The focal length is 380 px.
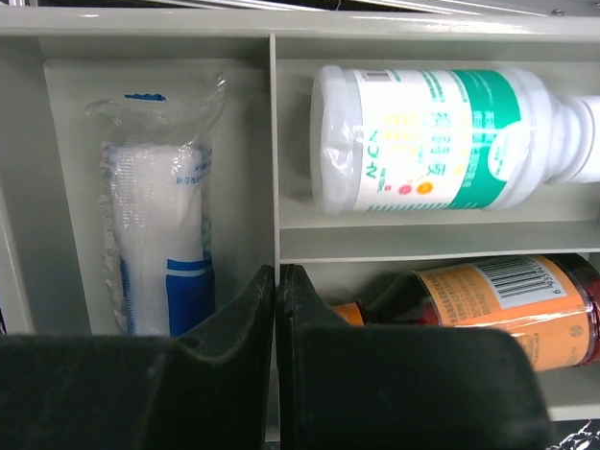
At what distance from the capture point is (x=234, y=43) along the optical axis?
4.38 inches

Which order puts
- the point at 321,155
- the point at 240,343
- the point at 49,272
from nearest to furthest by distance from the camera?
the point at 240,343
the point at 321,155
the point at 49,272

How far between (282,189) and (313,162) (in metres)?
0.035

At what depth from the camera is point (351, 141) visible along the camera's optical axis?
0.103m

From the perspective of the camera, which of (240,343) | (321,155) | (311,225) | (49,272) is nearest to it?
(240,343)

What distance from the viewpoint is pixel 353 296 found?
174mm

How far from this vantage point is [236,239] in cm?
15.7

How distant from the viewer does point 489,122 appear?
0.353ft

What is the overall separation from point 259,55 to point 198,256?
0.229 ft

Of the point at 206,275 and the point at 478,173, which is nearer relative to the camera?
the point at 478,173

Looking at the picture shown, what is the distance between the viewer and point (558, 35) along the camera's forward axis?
0.112m

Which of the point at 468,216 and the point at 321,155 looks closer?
the point at 321,155

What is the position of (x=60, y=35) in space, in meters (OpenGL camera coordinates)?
(-0.064, 0.051, -0.101)

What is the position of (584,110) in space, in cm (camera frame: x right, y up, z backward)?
(9.3, 3.7, -12.3)

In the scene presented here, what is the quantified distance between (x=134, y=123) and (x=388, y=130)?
81 millimetres

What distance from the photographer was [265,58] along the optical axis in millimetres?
127

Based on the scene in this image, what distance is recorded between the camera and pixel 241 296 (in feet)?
0.343

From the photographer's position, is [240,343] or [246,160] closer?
[240,343]

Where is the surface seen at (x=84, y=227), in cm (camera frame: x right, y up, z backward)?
(-8.1, -0.1, -14.2)

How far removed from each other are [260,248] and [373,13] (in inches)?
3.70

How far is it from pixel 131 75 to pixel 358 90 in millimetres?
79

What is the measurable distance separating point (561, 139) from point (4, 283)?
6.96 inches

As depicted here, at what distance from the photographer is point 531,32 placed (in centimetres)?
11.0
